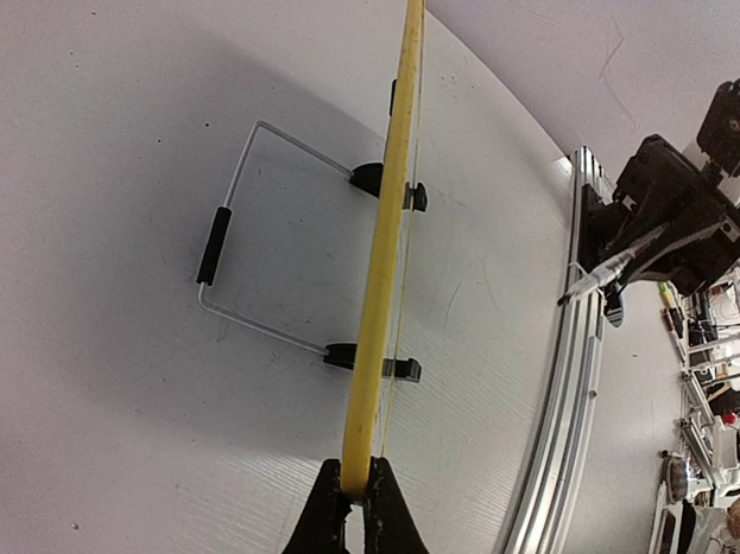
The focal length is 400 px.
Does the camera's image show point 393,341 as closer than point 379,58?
Yes

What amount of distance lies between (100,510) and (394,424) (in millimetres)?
215

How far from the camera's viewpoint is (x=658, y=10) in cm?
42.2

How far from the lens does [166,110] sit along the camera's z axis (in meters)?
0.270

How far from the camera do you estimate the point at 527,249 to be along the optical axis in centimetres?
47.6

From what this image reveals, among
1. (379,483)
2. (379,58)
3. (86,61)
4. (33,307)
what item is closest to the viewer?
(379,483)

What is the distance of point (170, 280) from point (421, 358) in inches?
8.02

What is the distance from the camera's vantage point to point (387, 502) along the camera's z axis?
0.072m

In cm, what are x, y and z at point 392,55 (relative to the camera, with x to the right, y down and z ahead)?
(3.0, -27.9, 45.8)

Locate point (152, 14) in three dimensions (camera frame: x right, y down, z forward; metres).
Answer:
(-0.203, -0.246, 0.286)

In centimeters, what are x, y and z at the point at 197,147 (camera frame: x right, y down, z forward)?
(-13.0, -9.8, 27.6)

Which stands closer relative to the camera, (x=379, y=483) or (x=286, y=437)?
(x=379, y=483)

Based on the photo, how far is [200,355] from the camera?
23.5 centimetres

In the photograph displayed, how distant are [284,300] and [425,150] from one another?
0.244 meters

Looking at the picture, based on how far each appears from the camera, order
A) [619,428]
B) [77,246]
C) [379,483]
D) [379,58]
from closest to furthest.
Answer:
[379,483]
[77,246]
[379,58]
[619,428]

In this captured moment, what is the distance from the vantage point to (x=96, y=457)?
18.0 cm

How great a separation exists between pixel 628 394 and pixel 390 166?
615mm

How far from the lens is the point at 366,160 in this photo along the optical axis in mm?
368

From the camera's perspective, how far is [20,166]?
195 millimetres

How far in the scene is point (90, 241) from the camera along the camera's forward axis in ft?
0.704

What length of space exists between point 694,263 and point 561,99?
52.8cm

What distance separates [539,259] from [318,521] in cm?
48.0

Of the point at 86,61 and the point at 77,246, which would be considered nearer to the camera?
the point at 77,246
